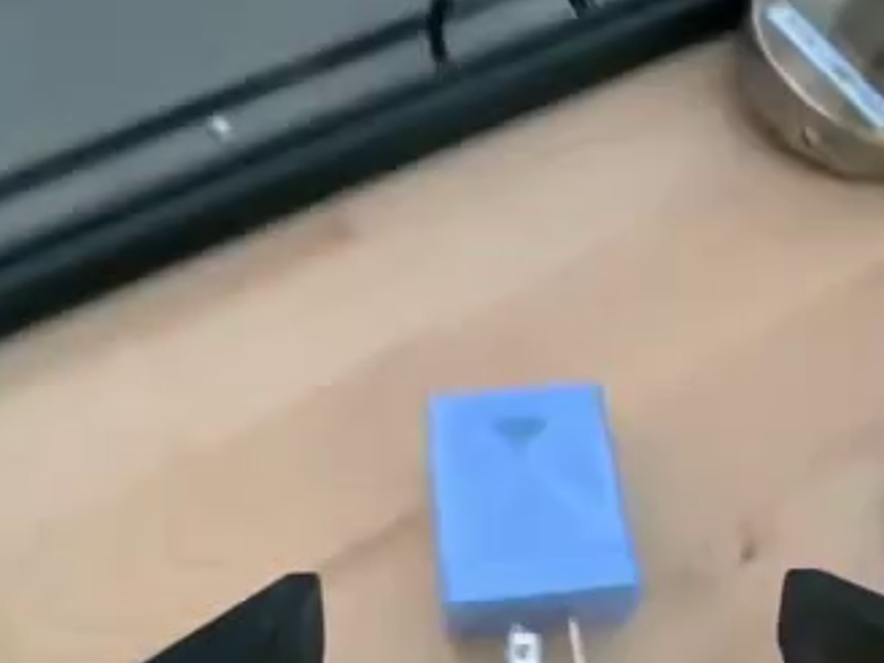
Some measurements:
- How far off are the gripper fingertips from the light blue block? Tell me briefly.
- About 9.3 cm from the light blue block.
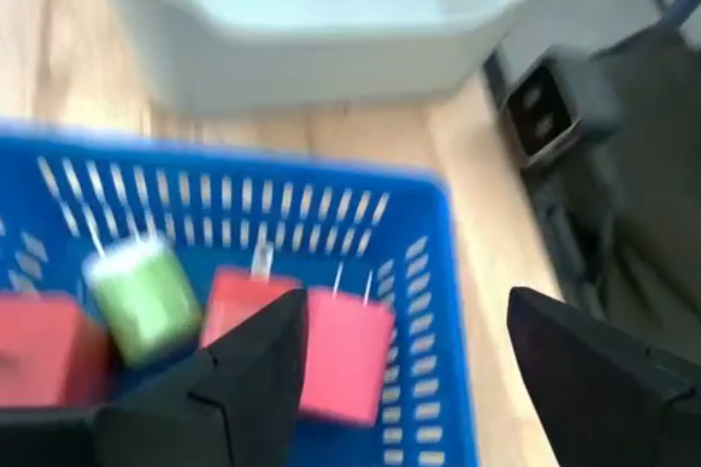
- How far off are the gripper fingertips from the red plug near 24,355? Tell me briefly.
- About 9.6 cm from the red plug near 24,355.
